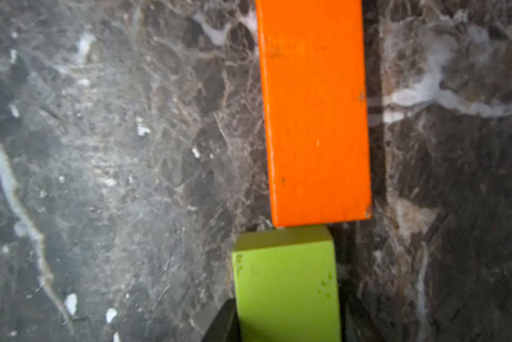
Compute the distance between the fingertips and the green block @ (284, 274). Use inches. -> approx. 0.9 inches
